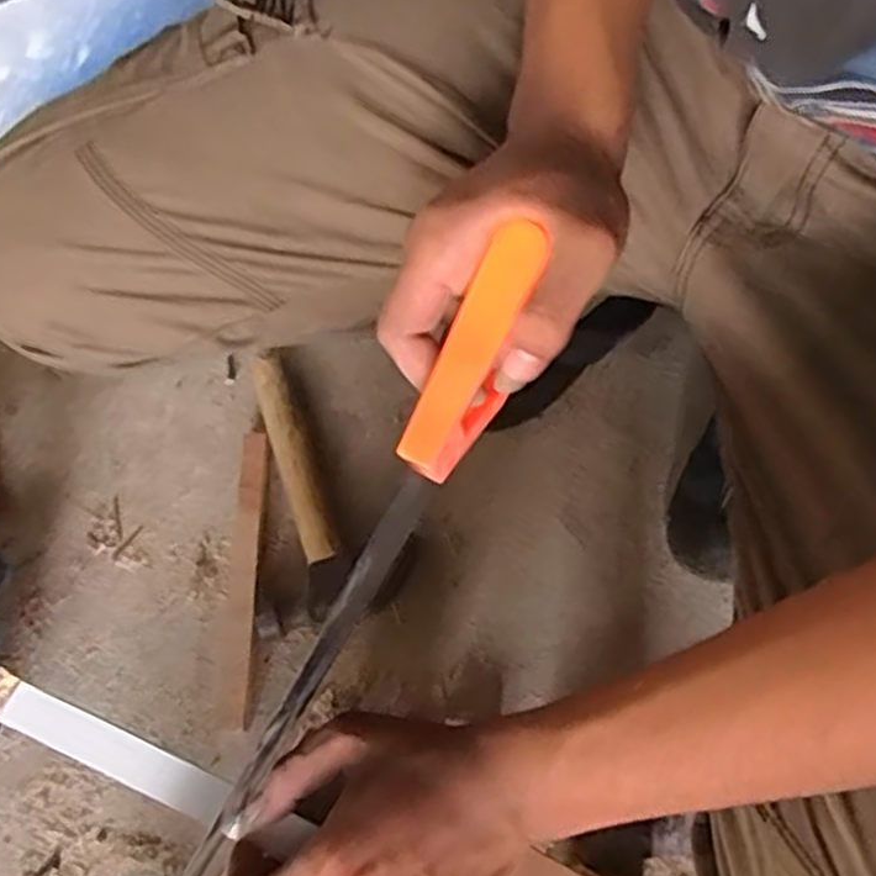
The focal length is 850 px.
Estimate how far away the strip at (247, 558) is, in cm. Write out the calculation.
Endpoints: (255, 426), (233, 730)
Real size ≈ 22.7 cm
Apparent size = √((255 - 233)² + (730 - 426)²) = 305 px
Distance = focal length · real size / apparent size = 850 · 22.7 / 305 = 63.3 cm
